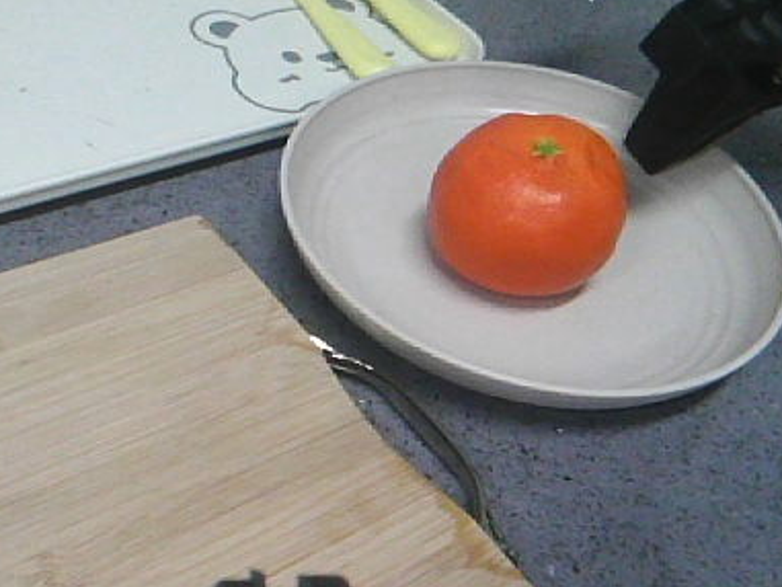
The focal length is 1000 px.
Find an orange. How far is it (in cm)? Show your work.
Location: (530, 189)
Edges: (430, 198), (625, 211)
Span in the image = √((625 - 430)² + (211 - 198)²) = 195 px
Physical span ≈ 7.1 cm
Distance from the camera = focal length · physical span / span in the image = 1000 · 7.1 / 195 = 36.4 cm
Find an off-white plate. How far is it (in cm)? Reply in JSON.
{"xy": [690, 300], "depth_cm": 40.1}
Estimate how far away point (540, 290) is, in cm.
37.7
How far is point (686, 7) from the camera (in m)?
0.371
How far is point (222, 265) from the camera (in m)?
0.364
